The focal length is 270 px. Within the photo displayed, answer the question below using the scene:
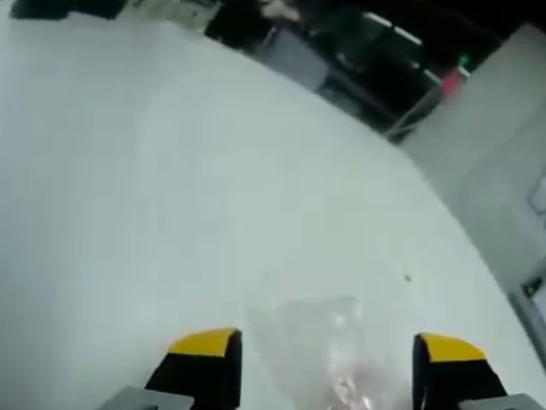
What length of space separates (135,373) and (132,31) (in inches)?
15.61

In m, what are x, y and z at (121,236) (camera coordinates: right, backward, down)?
(-0.082, -0.131, 0.016)

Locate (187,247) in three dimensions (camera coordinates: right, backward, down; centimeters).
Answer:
(-5.0, -15.3, 2.4)

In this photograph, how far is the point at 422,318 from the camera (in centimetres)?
24.3

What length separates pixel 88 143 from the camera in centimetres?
15.2

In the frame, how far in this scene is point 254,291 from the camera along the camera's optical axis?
160mm

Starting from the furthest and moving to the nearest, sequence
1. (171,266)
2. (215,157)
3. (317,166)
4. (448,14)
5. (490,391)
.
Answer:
1. (448,14)
2. (317,166)
3. (215,157)
4. (171,266)
5. (490,391)

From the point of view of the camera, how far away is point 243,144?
0.874ft

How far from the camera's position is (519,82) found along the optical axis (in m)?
1.495

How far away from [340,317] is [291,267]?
5.1cm

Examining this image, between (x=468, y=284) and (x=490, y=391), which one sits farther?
(x=468, y=284)

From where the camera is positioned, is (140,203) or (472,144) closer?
(140,203)

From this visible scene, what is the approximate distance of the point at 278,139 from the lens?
32.4cm

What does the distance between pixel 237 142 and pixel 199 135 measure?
0.045 m

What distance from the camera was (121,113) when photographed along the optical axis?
188mm

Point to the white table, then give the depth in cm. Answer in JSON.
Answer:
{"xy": [83, 210], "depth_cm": 12.5}

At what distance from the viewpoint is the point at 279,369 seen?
13.1 centimetres

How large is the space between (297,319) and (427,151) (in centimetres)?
251.7
